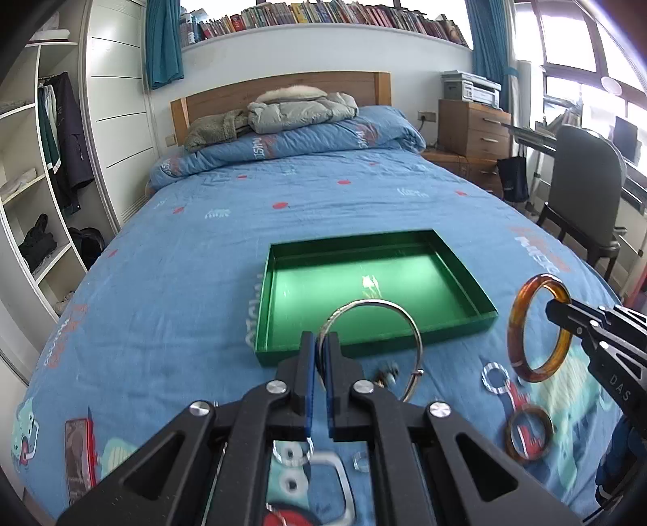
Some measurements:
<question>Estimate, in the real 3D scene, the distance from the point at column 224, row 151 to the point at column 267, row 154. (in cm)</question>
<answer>22.7 centimetres</answer>
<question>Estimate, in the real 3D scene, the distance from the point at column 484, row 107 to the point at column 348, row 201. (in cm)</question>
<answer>157.9 centimetres</answer>
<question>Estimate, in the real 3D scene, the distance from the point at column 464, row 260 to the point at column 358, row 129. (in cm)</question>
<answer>107.0 centimetres</answer>
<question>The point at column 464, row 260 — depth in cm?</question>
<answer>39.8 centimetres</answer>
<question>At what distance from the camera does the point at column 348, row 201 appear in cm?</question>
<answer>63.1 centimetres</answer>
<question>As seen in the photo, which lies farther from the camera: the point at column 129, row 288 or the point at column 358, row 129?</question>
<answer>the point at column 358, row 129</answer>
